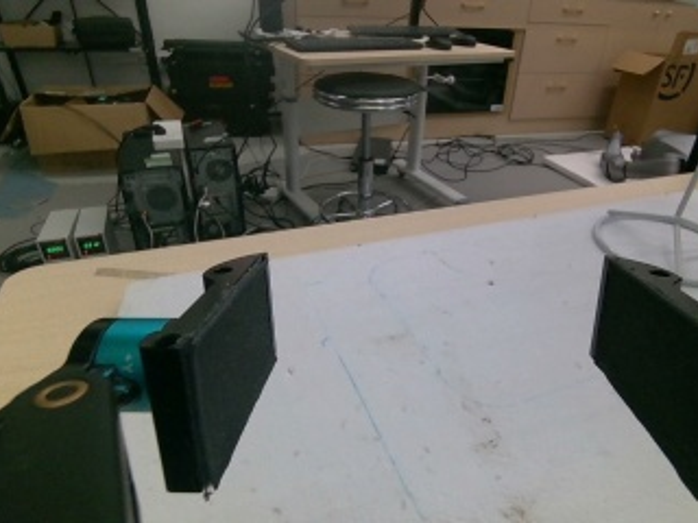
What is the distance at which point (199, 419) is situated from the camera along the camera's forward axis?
72mm

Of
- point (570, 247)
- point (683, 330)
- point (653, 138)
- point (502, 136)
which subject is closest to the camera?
point (683, 330)

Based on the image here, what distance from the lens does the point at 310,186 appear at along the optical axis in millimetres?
2183

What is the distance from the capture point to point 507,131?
9.503ft

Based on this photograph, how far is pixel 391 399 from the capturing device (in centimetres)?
28.1

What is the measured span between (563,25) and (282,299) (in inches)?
115.86

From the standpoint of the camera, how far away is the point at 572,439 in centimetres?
25.4

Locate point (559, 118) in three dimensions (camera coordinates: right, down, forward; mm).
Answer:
(1347, -915, 2918)

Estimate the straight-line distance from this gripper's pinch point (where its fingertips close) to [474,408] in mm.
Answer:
189

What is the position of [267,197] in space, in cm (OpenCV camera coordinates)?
(-33.9, -27.1, 202.9)

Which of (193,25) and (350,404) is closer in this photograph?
(350,404)

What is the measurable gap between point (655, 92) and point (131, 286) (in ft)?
10.075

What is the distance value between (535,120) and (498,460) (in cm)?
303.1

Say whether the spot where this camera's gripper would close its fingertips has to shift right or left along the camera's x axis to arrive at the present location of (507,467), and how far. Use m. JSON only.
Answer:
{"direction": "right", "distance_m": 0.063}

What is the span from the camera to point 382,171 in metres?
2.300

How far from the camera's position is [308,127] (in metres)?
2.634

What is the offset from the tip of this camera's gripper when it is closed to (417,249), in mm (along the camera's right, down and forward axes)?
(45, -19, 321)

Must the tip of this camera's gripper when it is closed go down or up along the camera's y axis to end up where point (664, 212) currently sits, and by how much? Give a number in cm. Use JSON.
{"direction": "up", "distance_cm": 6.3}

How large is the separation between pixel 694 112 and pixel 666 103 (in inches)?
9.35

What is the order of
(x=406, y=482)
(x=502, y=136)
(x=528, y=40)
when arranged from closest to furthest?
1. (x=406, y=482)
2. (x=528, y=40)
3. (x=502, y=136)

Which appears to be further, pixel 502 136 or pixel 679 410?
pixel 502 136

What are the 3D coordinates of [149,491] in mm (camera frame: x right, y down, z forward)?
(-95, 111, 235)

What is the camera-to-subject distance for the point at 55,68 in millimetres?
2644

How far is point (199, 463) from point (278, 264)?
13.47 inches

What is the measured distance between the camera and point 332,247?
0.450 metres

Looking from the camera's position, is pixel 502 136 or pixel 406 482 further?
pixel 502 136

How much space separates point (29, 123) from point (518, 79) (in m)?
2.507
